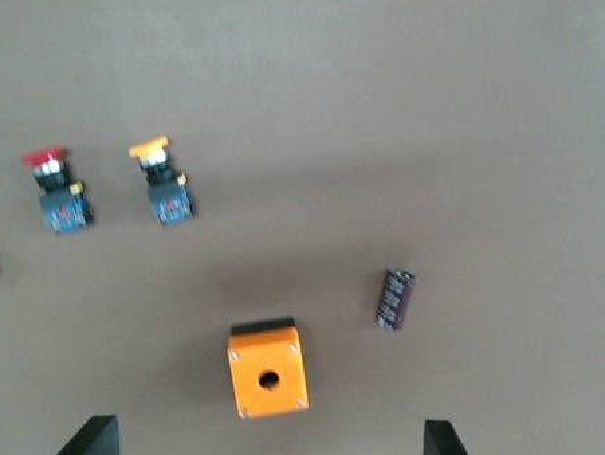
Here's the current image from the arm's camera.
the spot at (491, 353) depth: 61.1 centimetres
the spot at (577, 446)–the orange box seen at (268, 372) distance: 43.4 centimetres
the orange box seen at (268, 372) observed depth: 53.7 centimetres
range to the spot at (47, 322): 55.2 centimetres
the spot at (226, 239) to the small dark block seen at (396, 298) straight line: 19.2 centimetres
camera range to the small dark block seen at (396, 298): 55.5 centimetres
Euclidean the spot at (197, 286)–the spot at (42, 224): 16.7 centimetres
